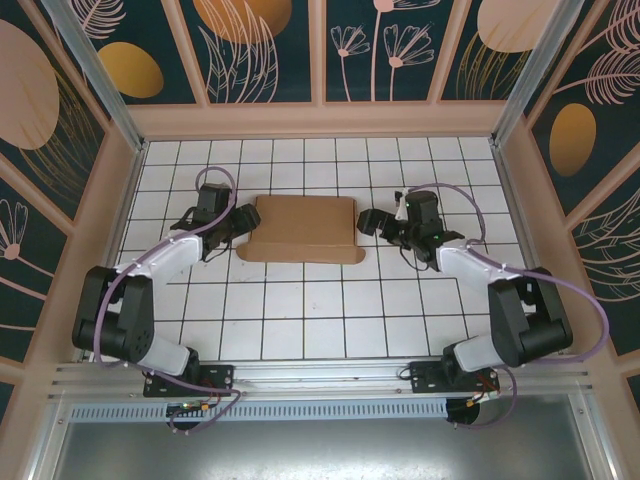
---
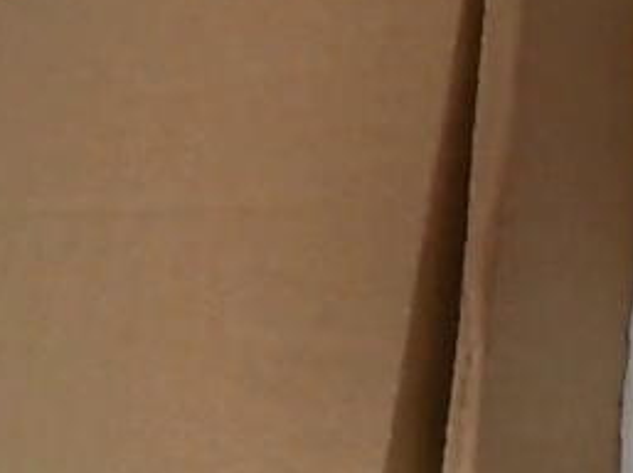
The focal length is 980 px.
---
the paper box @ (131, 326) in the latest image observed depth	0.21 m.
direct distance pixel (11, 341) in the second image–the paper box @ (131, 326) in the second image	0.05 m.
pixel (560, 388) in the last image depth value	0.17 m.
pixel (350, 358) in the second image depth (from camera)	0.16 m.
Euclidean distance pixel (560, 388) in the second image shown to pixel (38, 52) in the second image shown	0.17 m.
